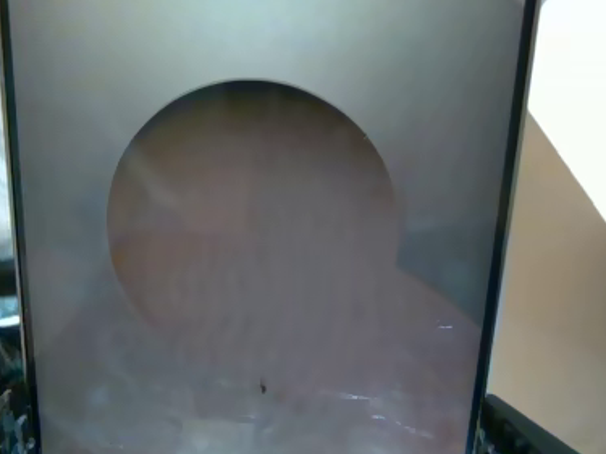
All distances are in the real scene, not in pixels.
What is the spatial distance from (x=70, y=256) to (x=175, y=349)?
2.3cm

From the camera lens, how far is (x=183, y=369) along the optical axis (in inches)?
3.49

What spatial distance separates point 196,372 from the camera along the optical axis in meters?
0.09

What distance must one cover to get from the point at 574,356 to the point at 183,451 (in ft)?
3.38

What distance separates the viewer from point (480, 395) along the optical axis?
9.3 cm

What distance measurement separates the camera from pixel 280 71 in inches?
3.09

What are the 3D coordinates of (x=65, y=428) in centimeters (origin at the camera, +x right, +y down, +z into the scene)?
(-4.3, 3.6, 9.0)

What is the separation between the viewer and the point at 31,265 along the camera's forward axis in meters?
0.08

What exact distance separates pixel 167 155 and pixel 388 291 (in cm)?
4.2

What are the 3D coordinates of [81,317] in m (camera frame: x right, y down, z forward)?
(-0.037, 0.015, 0.086)

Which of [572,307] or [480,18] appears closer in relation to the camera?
[480,18]

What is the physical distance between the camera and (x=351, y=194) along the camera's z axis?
3.29 inches

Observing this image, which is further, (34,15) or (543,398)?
(543,398)

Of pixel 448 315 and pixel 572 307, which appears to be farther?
pixel 572 307

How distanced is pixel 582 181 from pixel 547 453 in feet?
3.47

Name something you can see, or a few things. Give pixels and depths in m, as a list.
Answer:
- phone (260, 269): 0.086 m

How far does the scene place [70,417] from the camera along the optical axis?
9.0cm

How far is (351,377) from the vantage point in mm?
91
